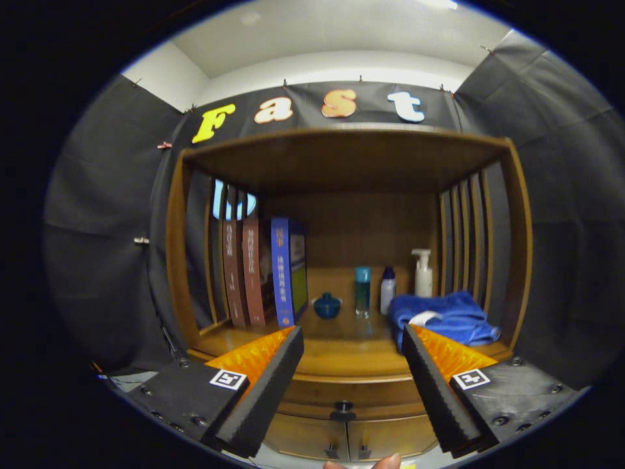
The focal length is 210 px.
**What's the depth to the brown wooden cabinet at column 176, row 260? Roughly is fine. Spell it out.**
thirty centimetres

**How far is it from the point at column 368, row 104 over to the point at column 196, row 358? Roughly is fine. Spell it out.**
one hundred thirty-eight centimetres

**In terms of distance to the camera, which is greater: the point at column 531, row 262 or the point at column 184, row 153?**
the point at column 184, row 153

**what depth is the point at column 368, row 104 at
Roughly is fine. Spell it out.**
ninety-seven centimetres

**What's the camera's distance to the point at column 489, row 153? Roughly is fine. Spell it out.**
twenty-three centimetres

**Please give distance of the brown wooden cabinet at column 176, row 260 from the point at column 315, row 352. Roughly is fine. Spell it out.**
twenty-nine centimetres

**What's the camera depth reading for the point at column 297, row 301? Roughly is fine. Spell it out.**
fifty centimetres

